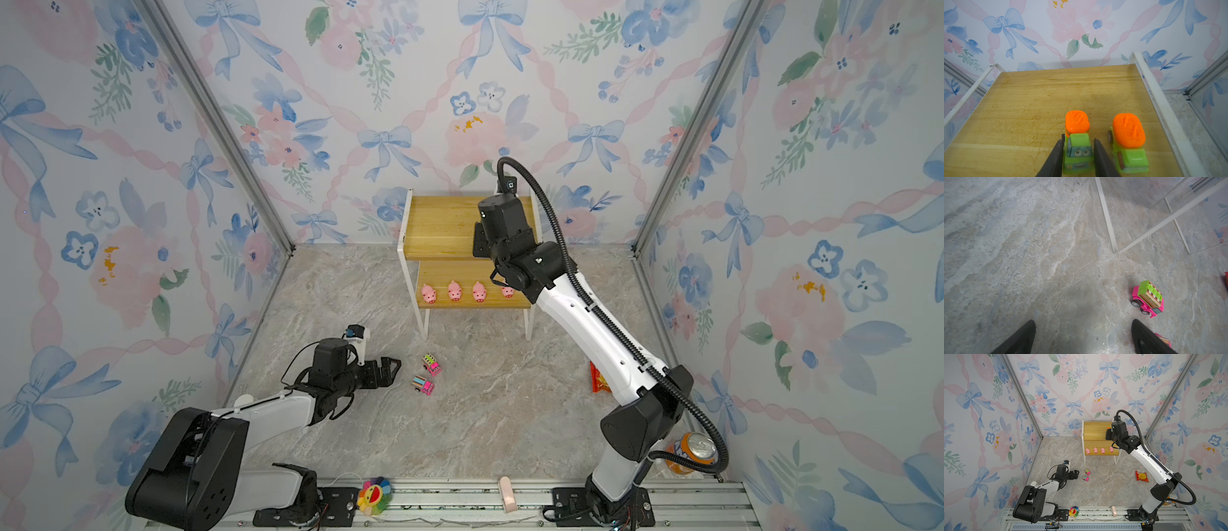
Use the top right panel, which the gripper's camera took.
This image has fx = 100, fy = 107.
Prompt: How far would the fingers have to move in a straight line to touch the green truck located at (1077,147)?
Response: ~1.6 centimeters.

